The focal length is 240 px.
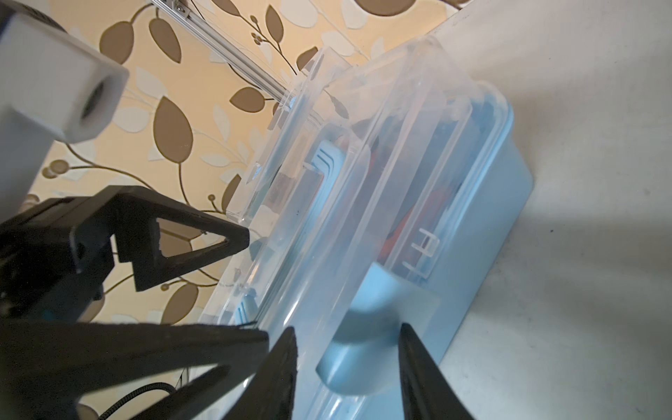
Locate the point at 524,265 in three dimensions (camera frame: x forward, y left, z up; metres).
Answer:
(0.149, -0.119, -0.034)

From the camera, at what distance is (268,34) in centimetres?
56.2

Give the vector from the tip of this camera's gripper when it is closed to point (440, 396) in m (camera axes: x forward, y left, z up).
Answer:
(-0.032, -0.027, 0.004)

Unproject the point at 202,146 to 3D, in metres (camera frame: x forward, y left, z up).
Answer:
(0.635, 0.365, 0.154)

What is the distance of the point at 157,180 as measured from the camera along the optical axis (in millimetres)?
582

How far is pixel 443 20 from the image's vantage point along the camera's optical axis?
359 mm

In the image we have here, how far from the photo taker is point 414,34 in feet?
1.31

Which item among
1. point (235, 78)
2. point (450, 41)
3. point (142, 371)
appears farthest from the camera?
point (235, 78)

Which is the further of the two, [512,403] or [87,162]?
[87,162]

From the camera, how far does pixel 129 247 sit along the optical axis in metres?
0.17

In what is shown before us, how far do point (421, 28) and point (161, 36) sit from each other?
611 millimetres

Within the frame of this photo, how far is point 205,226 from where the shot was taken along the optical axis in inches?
6.98

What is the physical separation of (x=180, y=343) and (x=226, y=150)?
674 mm

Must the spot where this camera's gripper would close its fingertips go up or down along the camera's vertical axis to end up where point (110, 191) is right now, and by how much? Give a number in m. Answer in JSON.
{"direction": "up", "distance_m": 0.061}

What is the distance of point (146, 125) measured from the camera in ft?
1.86

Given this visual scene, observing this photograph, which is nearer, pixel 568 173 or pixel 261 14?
pixel 568 173

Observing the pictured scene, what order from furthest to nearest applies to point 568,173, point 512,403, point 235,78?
1. point 235,78
2. point 568,173
3. point 512,403

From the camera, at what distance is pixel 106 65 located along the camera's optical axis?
10.3cm

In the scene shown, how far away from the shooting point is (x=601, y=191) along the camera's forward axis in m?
0.13

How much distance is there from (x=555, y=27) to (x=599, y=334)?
22.1 cm

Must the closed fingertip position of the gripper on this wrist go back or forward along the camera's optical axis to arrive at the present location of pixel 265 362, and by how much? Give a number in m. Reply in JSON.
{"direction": "back", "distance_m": 0.020}

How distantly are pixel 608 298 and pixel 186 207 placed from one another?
0.26m

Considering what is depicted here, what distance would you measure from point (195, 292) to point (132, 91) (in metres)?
0.49

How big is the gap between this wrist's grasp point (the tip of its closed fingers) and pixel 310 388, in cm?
3.4

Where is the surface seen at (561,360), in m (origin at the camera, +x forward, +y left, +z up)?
(0.121, -0.116, -0.074)

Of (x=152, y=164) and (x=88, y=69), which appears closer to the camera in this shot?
(x=88, y=69)

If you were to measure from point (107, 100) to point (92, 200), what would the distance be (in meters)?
0.07
